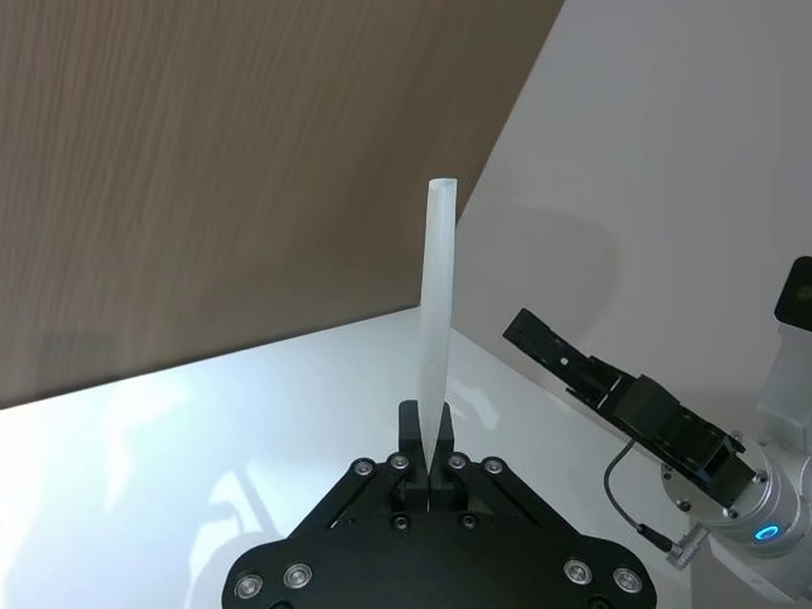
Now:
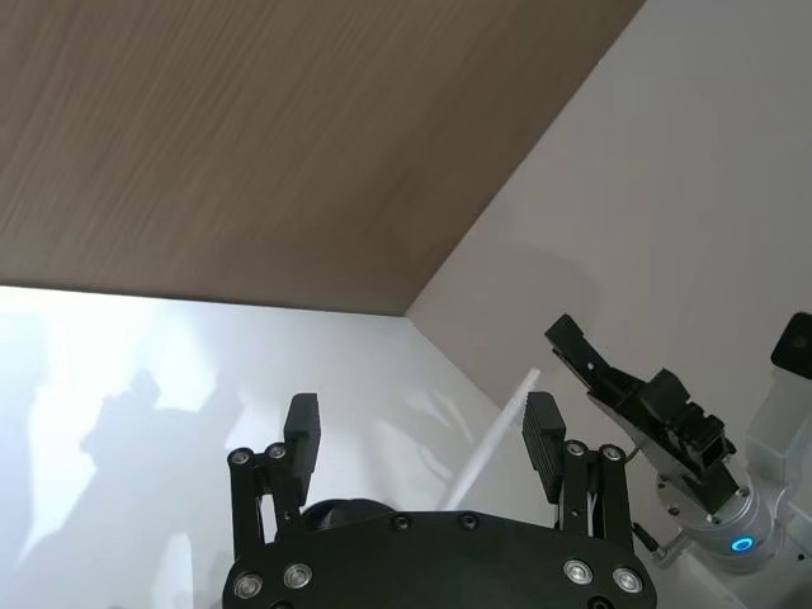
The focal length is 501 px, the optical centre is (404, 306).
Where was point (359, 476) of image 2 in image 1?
hidden
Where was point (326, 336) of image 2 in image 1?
[336, 356]
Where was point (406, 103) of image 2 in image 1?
[360, 96]
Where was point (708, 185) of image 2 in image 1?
[726, 102]
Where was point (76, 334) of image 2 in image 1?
[56, 443]
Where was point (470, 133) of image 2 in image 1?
[443, 105]
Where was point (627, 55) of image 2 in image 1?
out of view
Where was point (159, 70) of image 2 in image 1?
[55, 151]
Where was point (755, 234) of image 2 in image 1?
[791, 147]
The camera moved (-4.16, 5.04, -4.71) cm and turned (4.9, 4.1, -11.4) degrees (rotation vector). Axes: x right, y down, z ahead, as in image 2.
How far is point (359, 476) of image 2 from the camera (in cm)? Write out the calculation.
In image 1: hidden, so can't triangulate
Depth by eye ≈ 44.5 cm
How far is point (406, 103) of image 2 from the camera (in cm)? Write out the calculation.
In image 1: (360, 96)
Lens distortion: small
With the camera's turn undone = (360, 96) rotated by (-4.9, -4.1, 11.4) degrees = (363, 136)
Disparity in x = 363 − 406 = -43 px
Pixels from centre = 363 − 404 = -41 px
Depth = (focal length × move right − pixels from centre × move ahead) ÷ disparity = (501 × (-4.16) − (-41) × (-4.71)) ÷ (-43) = (-2084.16 − 193.11) ÷ (-43) = -2277.27 ÷ (-43) = 53.0 cm
